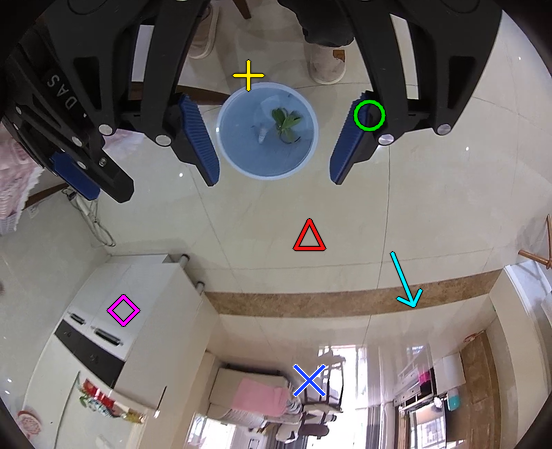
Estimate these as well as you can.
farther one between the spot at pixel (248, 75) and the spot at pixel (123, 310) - the spot at pixel (123, 310)
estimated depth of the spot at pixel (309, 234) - 89.4cm
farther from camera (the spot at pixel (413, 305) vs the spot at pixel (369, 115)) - the spot at pixel (413, 305)
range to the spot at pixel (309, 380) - 220.1cm
